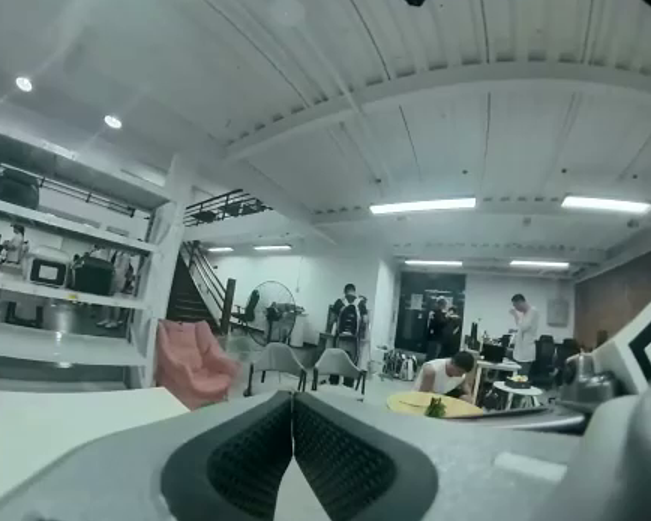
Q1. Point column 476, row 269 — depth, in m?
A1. 5.129 meters

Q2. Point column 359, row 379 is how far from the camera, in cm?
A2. 217.9 centimeters

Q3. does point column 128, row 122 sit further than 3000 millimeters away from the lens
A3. No

